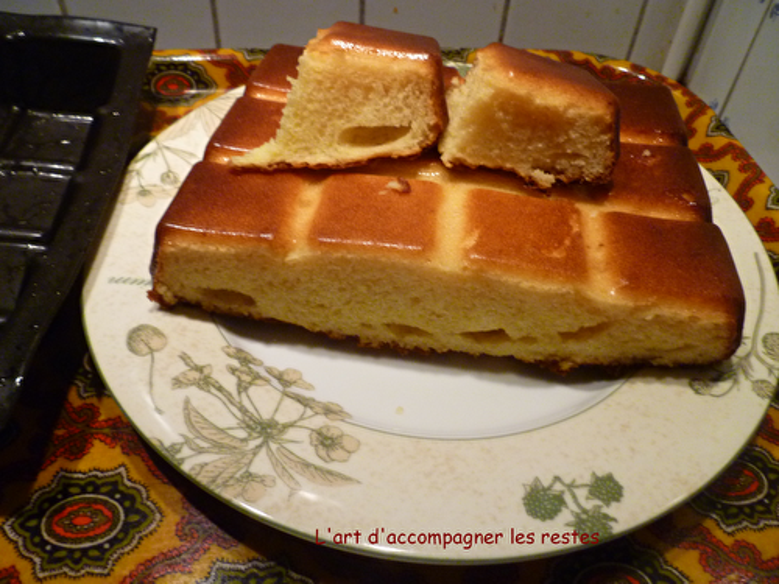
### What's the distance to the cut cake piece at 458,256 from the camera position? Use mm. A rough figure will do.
About 278 millimetres.

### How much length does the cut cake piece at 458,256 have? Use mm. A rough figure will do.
About 200 millimetres.

